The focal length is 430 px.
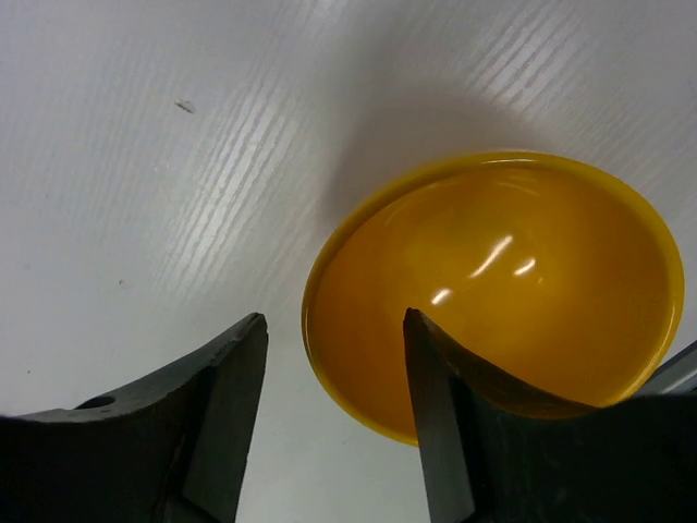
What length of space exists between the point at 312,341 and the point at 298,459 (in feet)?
0.474

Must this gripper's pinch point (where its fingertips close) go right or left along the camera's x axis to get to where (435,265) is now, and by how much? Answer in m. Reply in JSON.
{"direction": "right", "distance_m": 0.040}

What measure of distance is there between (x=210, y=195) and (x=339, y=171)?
5.4cm

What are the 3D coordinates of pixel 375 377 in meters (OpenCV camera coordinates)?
(0.009, 0.044, 0.167)

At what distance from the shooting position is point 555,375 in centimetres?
16.2

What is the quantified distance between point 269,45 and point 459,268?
11.2 cm

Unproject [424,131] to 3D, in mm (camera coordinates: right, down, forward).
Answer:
(27, -50, 161)

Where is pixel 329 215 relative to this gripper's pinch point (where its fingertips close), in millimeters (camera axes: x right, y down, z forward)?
(-4, -40, 29)

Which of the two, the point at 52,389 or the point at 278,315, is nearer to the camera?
the point at 278,315

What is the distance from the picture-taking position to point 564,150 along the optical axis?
0.162 m

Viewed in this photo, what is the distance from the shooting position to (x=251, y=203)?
17.7cm

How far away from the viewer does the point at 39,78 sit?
15.6 cm

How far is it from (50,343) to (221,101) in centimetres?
16.0

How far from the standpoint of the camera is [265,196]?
0.176 meters

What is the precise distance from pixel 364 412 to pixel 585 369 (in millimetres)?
82

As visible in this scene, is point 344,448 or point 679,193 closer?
point 679,193

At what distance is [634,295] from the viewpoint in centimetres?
14.0

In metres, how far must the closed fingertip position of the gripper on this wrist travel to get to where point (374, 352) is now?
0.031

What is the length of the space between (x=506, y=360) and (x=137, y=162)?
17.0 cm

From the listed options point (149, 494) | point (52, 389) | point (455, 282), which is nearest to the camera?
point (149, 494)

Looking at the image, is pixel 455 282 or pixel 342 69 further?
pixel 455 282

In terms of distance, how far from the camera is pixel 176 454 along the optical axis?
7.4cm

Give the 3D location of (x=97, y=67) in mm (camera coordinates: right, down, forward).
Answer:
(-92, -71, 154)

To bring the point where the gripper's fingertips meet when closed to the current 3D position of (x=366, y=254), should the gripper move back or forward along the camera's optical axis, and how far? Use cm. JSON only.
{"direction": "forward", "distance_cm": 2.3}

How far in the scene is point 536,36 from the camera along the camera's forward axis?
144mm

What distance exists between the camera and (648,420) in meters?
0.034

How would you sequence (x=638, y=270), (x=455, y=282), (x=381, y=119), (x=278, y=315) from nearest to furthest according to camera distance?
1. (x=638, y=270)
2. (x=381, y=119)
3. (x=455, y=282)
4. (x=278, y=315)
